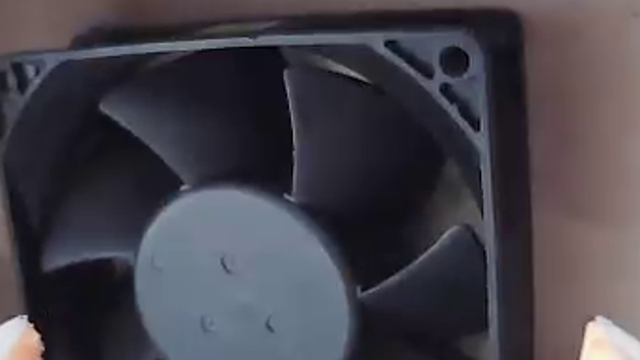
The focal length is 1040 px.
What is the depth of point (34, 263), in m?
0.19
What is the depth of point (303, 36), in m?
0.16
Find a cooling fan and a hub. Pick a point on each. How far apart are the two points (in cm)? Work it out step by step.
Cooling fan: at (269, 217), depth ≈ 17.1 cm
Hub: at (243, 295), depth ≈ 17.7 cm
Offset across the image ≈ 1.4 cm
Depth offset = 17.7 - 17.1 = 0.6 cm
Total distance = √(offset across the image² + depth offset²) = √(1.4² + 0.6²) = 1.5 cm
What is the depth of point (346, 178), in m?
0.17
